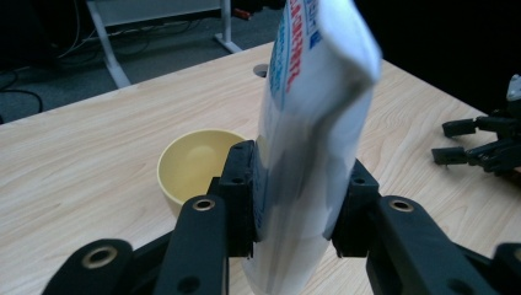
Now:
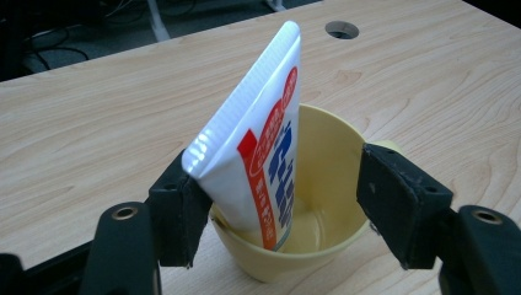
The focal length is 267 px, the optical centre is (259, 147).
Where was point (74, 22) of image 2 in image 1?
[23, 65]
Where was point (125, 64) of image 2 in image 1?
[94, 108]
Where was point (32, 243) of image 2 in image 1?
[32, 247]
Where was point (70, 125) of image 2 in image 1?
[52, 159]
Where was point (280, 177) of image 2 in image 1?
moved
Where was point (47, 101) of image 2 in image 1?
[29, 142]
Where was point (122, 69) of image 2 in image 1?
[91, 112]
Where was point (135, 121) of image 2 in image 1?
[106, 151]
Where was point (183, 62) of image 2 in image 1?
[142, 103]
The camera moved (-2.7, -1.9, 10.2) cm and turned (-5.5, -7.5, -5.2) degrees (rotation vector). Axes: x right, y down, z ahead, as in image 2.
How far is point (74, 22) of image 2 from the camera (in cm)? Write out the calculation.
In image 1: (23, 65)
Lens distortion: small
Without the rotation = (23, 65) rotated by (5.5, 7.5, 5.2) degrees = (81, 27)
Shift in x = 81 - 74 = 7 px, too small to triangulate
Depth ≈ 146.7 cm
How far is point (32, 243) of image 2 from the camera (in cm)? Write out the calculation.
In image 1: (32, 247)
Lens distortion: small
Without the rotation = (32, 247) rotated by (5.5, 7.5, 5.2) degrees = (85, 194)
Shift in x = 85 - 32 = 53 px
Pixels from centre = 85 - 259 = -174 px
Depth = (focal length × move right - pixels from centre × move ahead) / shift = (267 × (-2.7) - (-174) × 10.2) / 53 = (-720.9 - (-1774.8)) / 53 = 1053.9 / 53 = 19.9 cm
